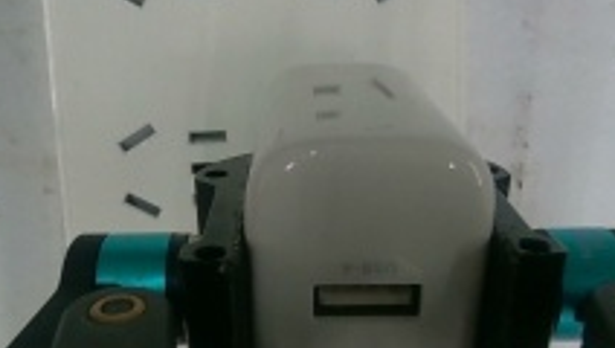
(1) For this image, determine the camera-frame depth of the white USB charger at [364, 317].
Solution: Approx. 0.087 metres.
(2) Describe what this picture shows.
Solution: A black gripper with teal parts holds a white USB charger in front of a white power strip.
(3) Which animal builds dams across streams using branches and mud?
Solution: A beaver
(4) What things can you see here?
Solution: I can see a white USB charger, a white power strip with dark socket slots, and the black and teal parts of a gripper.
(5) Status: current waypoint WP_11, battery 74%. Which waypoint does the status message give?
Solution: The current waypoint is WP_11.
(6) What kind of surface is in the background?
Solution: The background is a pale grey surface with some faint darker marks.
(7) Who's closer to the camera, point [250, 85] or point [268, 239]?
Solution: Point [268, 239].
